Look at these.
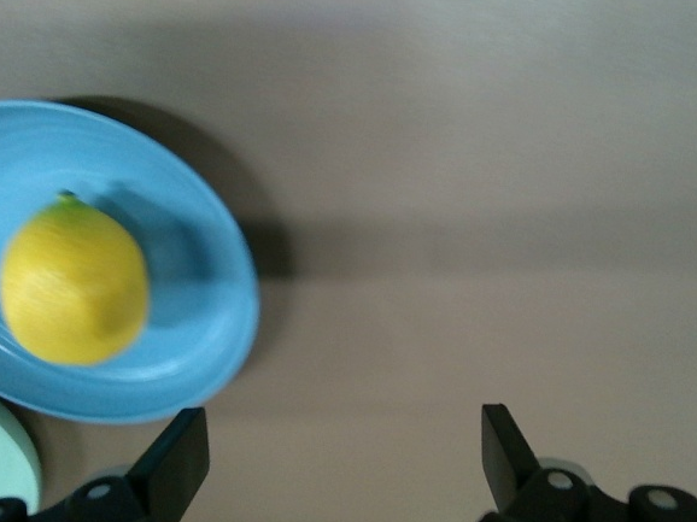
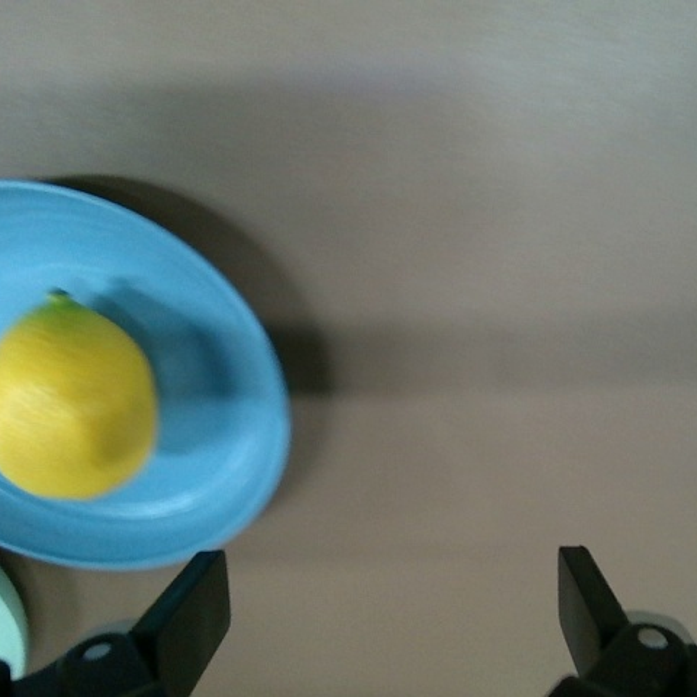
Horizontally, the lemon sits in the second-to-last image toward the left.
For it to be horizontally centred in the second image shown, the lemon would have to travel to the right.
